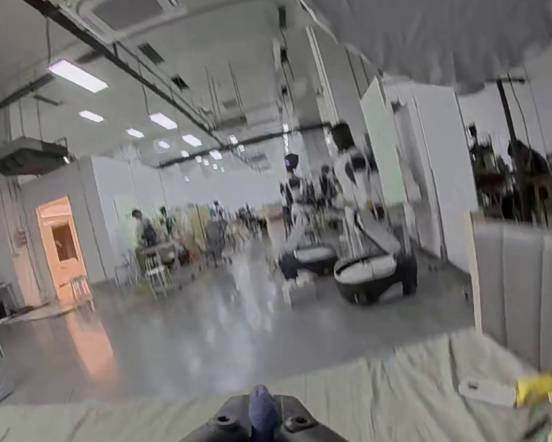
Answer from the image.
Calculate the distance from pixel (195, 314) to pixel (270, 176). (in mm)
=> 4314 mm
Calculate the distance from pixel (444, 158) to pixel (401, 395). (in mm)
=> 2538 mm
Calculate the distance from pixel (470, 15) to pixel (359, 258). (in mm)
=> 2418 mm
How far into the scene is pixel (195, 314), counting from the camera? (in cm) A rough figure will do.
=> 381 cm
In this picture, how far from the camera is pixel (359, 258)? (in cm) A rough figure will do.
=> 299 cm
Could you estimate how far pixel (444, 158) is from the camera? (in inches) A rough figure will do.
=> 109 in
